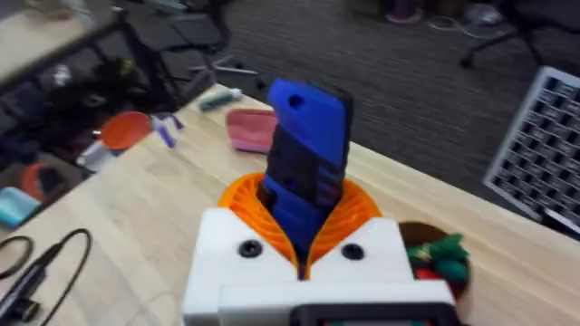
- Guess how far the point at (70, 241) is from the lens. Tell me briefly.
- The camera is separated from the point at (70, 241) by 733 mm.
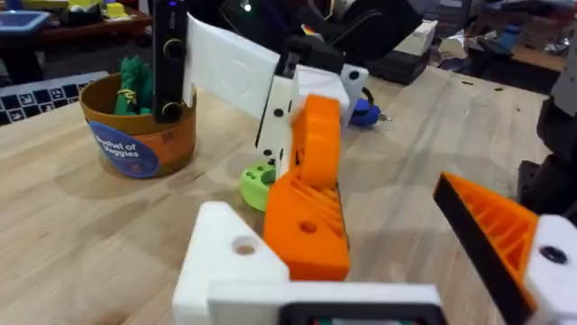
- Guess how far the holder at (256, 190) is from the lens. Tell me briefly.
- The camera is separated from the holder at (256, 190) by 399 mm.
